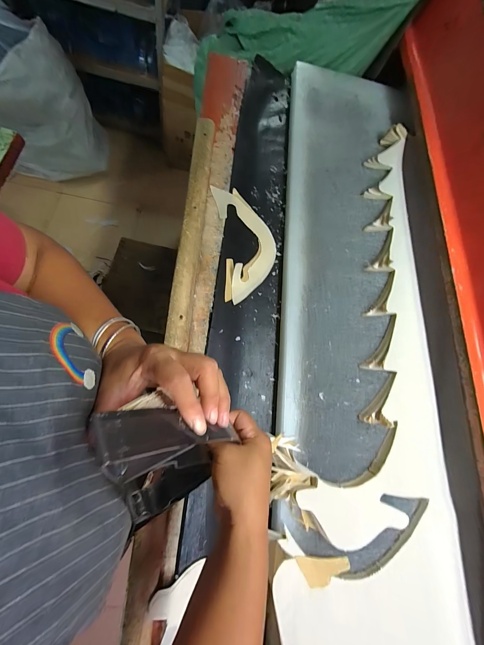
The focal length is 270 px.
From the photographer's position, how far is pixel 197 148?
555 millimetres

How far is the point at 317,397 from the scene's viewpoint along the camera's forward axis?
48.5 cm

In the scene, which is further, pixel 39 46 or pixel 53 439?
pixel 39 46

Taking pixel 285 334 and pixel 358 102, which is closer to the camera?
pixel 285 334

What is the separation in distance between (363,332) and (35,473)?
0.539m

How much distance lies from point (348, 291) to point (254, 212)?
26.9cm

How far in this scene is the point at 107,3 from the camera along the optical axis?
1.063m

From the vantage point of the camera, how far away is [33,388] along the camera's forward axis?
0.574ft

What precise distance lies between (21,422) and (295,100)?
0.903 meters

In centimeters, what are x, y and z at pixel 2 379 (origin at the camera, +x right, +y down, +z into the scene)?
(-15.7, 3.7, 16.0)

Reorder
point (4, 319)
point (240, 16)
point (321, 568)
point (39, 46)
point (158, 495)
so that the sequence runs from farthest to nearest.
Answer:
1. point (39, 46)
2. point (240, 16)
3. point (321, 568)
4. point (158, 495)
5. point (4, 319)

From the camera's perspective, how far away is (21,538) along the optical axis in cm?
14.2

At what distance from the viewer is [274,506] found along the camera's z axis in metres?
0.424

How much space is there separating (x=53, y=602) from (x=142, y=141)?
2.003 m

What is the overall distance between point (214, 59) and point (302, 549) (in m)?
1.112

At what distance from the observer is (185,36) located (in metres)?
1.255

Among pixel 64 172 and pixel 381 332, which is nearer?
pixel 381 332

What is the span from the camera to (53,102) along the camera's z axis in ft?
3.834

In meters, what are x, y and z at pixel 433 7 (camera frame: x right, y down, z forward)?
(0.450, -0.756, 0.665)

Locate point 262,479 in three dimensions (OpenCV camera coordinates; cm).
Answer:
(1.8, 15.3, 26.6)

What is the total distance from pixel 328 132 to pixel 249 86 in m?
0.262

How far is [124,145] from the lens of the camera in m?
1.565

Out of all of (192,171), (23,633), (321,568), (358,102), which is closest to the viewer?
(23,633)
